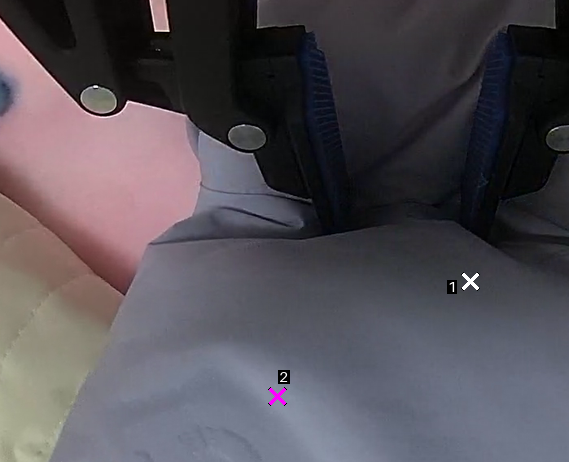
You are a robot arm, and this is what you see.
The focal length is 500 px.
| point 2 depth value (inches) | 2.7 |
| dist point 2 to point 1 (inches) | 1.4 |
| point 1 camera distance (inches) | 3.0 |
